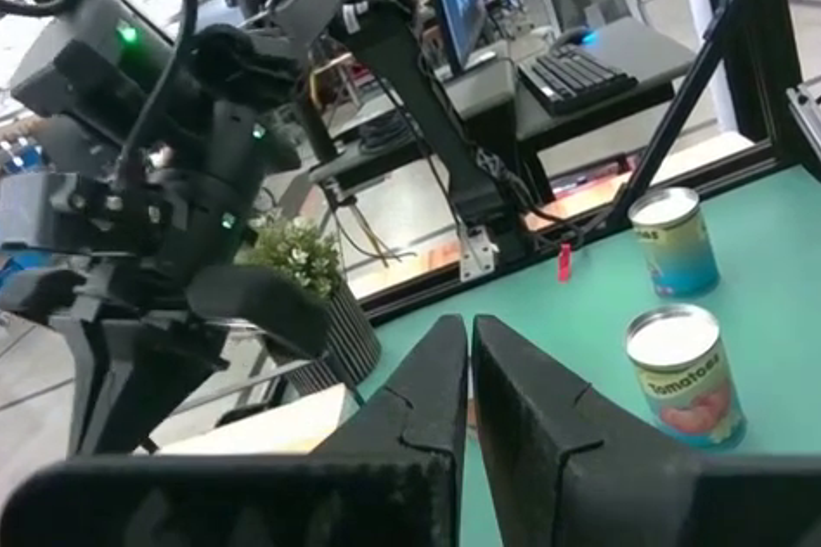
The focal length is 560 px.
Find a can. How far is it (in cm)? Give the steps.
Position in the image: (676, 347)
Opposite edges: (643, 391), (728, 367)
Span in pixels = √((728 − 643)² + (391 − 367)²) = 88 px
Real span ≈ 6.2 cm
Depth = focal length × real span ÷ span in pixels = 560 × 6.2 ÷ 88 = 39.5 cm
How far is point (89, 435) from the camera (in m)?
0.256
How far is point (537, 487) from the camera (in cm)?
6.5
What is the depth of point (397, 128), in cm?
117.7
